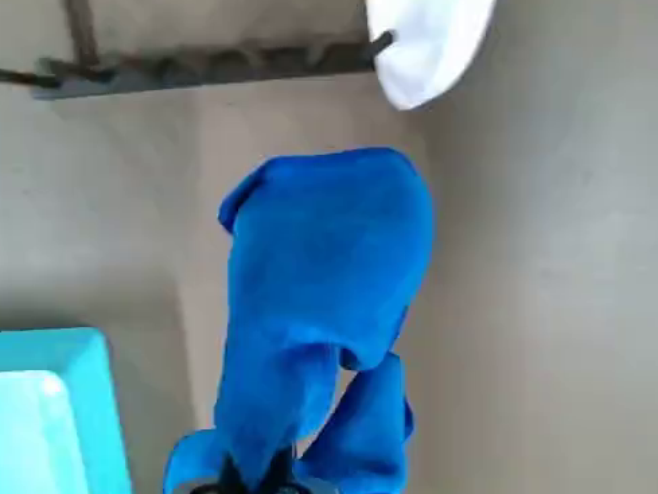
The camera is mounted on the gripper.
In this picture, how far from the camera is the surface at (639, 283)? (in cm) about 46.3 centimeters
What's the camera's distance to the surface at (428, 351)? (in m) about 0.468 meters
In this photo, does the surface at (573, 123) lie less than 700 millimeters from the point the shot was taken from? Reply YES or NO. YES
